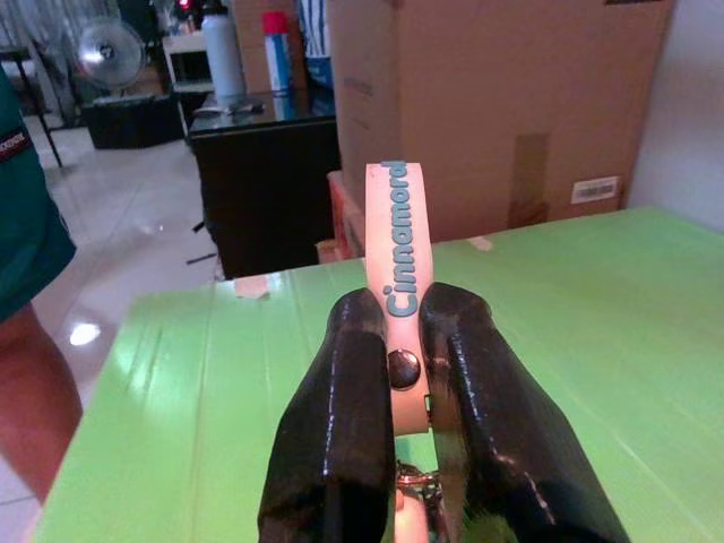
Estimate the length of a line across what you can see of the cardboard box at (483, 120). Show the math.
Actual size ~ 44.5 cm
Edge pixels: (338, 120), (643, 120)
Size in the image = 643 - 338 = 305 px
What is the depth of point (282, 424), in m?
0.067
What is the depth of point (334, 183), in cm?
89.1
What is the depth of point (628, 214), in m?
0.576
